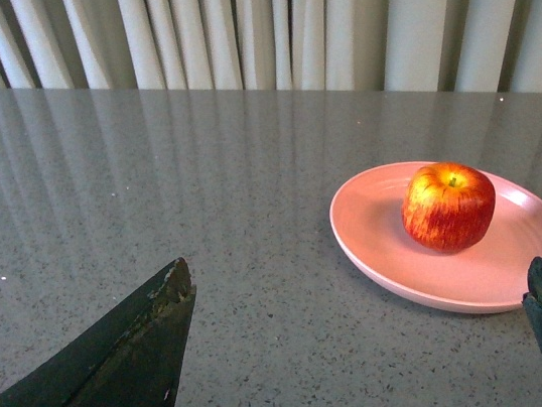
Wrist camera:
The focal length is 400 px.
Query: Along the gripper's forward direction, how far do the fingertips have left to the apple at (447, 208)?
Options: 6.3 centimeters | 16.6 centimeters | 27.0 centimeters | 10.2 centimeters
Result: 16.6 centimeters
Query: In the picture from the camera on the wrist, what's the up/down difference between the plate at (499, 275) and the gripper's direction line?
Options: down: 14.7 centimeters | up: 14.7 centimeters
Result: down: 14.7 centimeters
Query: How far does the hand need to go straight ahead to be even with the plate at (499, 275)?
Options: 22.0 centimeters | 15.0 centimeters
Result: 15.0 centimeters
